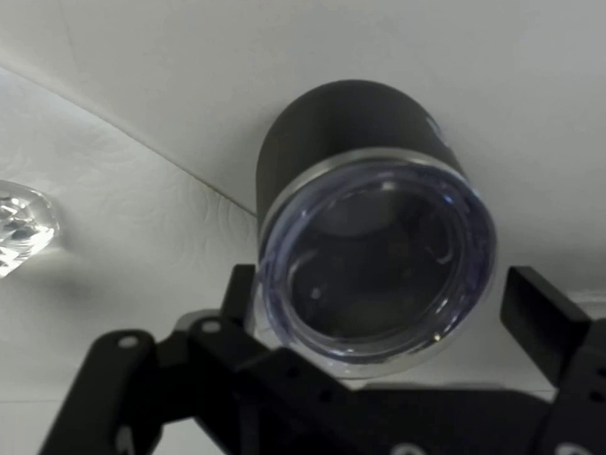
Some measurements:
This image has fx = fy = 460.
depth to the surface at (60, 276):
29.4 centimeters
the surface at (76, 320) ↔ the surface at (297, 337) distance:
21.3 centimeters
depth reading for the surface at (6, 248):
25.0 centimeters
